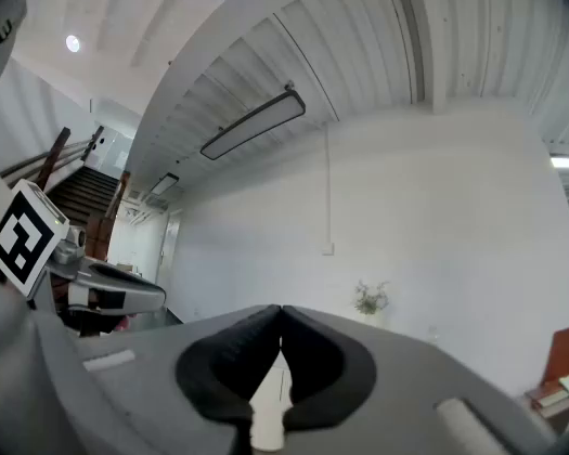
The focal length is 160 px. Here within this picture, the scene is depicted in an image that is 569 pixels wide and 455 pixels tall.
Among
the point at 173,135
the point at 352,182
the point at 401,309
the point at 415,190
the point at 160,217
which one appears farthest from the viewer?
the point at 160,217

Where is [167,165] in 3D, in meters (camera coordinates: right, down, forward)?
(-2.056, -1.093, 2.405)

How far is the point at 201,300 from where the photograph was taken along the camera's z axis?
1927 millimetres

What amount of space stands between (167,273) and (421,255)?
3880mm

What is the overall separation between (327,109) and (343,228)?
114.2cm

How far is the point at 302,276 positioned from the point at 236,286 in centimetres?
77.9

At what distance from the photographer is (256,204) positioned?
1761mm

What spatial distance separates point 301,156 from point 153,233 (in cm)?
512.7

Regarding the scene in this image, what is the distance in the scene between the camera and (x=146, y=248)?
14.609 feet

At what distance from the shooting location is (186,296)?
2178 millimetres

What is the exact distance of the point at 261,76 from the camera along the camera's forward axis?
1.057 meters

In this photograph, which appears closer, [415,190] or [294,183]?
[415,190]

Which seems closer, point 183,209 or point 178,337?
point 178,337

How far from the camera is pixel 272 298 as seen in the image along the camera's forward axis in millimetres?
1327

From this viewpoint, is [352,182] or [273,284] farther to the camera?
[273,284]

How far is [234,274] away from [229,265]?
144 mm

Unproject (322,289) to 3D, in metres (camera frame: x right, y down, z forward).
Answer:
(0.271, 0.446, 1.115)

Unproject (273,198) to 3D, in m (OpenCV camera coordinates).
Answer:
(-0.109, -0.290, 1.629)

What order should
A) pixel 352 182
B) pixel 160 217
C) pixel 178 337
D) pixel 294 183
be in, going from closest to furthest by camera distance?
pixel 178 337 < pixel 352 182 < pixel 294 183 < pixel 160 217

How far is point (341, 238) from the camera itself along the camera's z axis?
113.4 cm

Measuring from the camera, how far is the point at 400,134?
1040 mm

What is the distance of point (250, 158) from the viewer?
6.867ft
